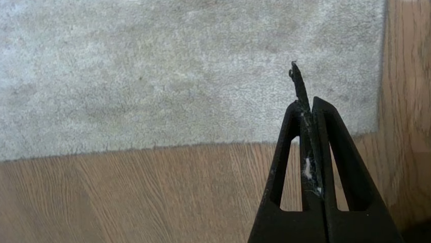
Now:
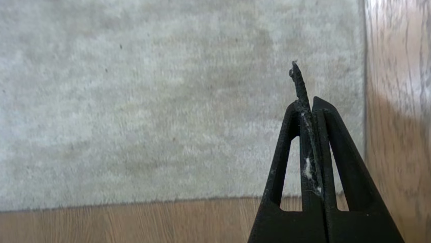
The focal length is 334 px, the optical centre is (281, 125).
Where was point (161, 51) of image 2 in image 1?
out of view
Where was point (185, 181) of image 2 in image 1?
[162, 128]
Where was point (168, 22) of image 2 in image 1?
out of view
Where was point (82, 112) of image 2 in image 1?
[14, 47]
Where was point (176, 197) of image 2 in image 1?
[155, 145]
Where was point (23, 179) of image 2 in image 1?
out of view
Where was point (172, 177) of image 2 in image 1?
[145, 123]
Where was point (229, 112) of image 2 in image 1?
[206, 42]
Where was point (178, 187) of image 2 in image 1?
[154, 135]
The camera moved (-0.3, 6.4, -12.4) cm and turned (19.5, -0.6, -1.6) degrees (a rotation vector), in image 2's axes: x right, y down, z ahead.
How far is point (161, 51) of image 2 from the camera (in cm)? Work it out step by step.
Match in image 1: out of view, so can't triangulate
Depth by eye ~ 57.2 cm
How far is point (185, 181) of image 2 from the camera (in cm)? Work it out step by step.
Match in image 1: (162, 128)
Lens distortion: small
With the camera's turn undone = (162, 128) rotated by (-19.5, 0.6, 1.6) degrees = (157, 243)
Parallax in y = 243 - 181 = 62 px
Pixels from centre = 243 - 125 = 118 px
Depth = (focal length * move down - pixels from centre * move ahead) / parallax = (334 * 6.4 - 118 * (-12.4)) / 62 = (2137.6 - (-1463.2)) / 62 = 3600.8 / 62 = 58.1 cm
